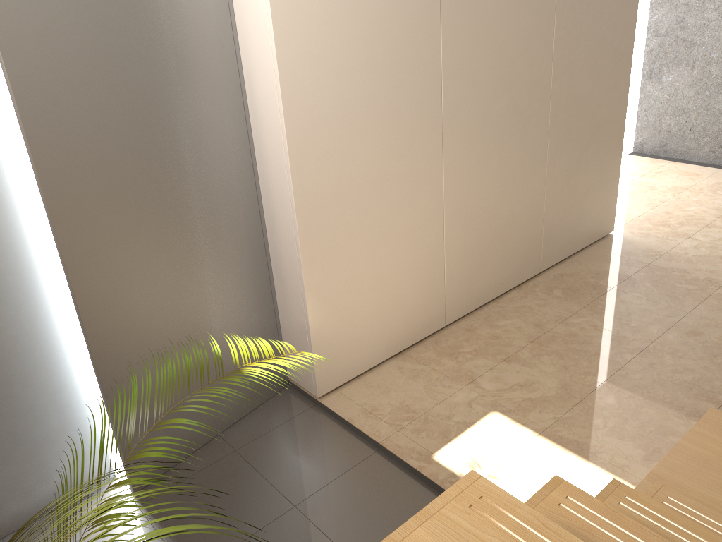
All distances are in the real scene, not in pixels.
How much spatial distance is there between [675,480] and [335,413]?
1257mm

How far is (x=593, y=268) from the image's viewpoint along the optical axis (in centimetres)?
358

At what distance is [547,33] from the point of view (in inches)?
117

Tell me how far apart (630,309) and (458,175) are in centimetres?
115

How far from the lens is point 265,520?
212 cm

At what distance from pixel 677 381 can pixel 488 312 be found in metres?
0.94

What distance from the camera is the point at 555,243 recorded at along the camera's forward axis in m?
3.57

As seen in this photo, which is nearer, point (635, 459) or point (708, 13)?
point (635, 459)

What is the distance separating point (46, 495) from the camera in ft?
7.20

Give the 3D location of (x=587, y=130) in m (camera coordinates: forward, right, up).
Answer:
(3.46, 1.25, 0.77)

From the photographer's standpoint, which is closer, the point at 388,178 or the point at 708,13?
the point at 388,178

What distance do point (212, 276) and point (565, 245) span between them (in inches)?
86.7

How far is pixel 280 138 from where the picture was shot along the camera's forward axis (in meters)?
2.20

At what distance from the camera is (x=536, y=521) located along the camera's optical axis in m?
0.89

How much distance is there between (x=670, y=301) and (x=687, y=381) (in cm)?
70

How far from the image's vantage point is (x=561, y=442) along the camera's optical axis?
2.31 m

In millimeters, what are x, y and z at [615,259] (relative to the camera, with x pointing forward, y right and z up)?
(3669, 1491, 68)

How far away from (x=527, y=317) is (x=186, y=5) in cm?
210

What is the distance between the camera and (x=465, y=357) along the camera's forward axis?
2.86 metres

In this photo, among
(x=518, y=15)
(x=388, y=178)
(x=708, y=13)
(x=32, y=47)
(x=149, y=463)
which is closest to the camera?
(x=32, y=47)

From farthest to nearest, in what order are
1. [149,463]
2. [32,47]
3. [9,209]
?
[149,463], [9,209], [32,47]

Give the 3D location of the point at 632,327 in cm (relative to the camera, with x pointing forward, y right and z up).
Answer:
(299, 130, -27)

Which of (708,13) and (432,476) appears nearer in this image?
(432,476)
